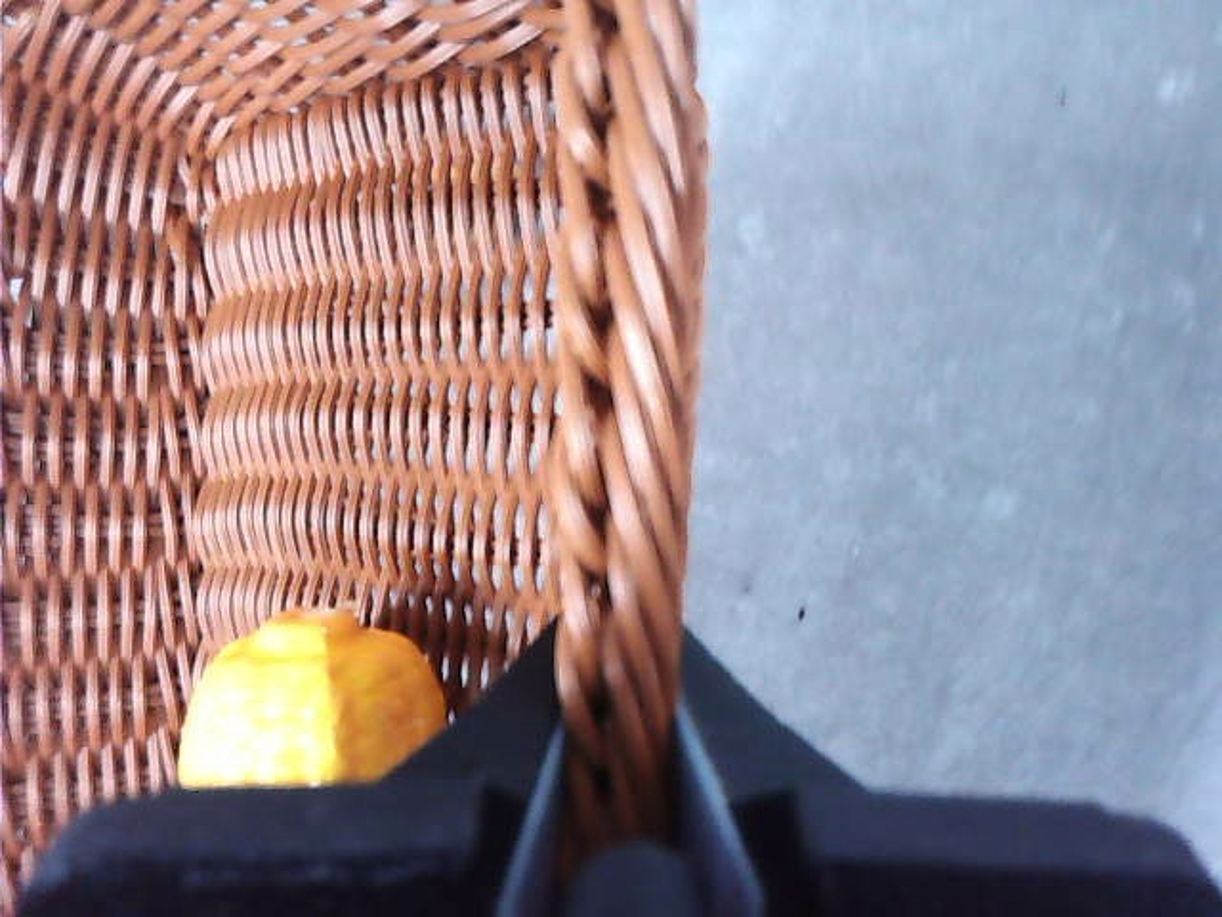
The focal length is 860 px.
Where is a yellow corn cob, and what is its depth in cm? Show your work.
Pixel: (308, 705)
Opposite edges: (189, 699), (443, 699)
Apparent size = 443 - 189 = 254 px
True size ~ 4.4 cm
Depth = focal length * true size / apparent size = 860 * 4.4 / 254 = 14.9 cm
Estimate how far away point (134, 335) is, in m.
0.23
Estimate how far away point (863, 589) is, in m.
0.34
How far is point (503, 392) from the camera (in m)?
0.18
